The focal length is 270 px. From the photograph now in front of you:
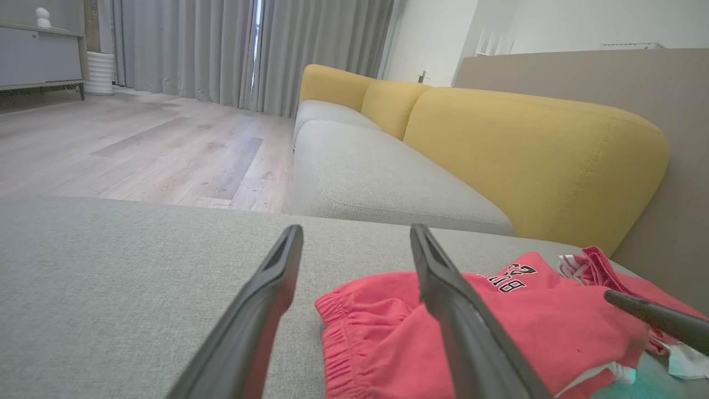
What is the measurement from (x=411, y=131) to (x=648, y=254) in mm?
1125

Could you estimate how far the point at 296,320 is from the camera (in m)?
0.218

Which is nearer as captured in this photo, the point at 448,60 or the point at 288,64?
the point at 448,60

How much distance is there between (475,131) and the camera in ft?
3.300

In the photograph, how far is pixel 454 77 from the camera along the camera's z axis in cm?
174.7

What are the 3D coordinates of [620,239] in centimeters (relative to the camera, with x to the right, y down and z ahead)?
(75.2, 7.8, 73.4)

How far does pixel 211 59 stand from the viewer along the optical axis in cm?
299.7

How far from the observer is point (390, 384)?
14.2cm

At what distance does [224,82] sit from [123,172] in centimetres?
242.3

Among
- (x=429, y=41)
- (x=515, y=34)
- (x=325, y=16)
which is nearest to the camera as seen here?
(x=515, y=34)

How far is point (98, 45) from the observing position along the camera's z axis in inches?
88.72

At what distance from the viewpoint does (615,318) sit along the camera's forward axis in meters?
0.219

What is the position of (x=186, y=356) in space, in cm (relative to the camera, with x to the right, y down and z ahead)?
(-11.0, 9.5, 17.4)

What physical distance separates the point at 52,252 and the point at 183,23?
3645 millimetres

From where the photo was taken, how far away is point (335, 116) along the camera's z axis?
1.716 meters

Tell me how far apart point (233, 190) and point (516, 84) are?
141.2 centimetres

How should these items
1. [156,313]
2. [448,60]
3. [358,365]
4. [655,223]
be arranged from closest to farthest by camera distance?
[358,365] → [156,313] → [655,223] → [448,60]

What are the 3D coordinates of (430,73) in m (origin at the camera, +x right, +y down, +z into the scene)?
(0.584, -1.060, 2.063)

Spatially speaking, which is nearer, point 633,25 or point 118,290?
point 118,290

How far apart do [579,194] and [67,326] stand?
35.25 inches

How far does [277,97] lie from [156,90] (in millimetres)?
1348

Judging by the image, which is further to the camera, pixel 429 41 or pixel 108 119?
pixel 429 41

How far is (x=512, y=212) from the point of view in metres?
0.788
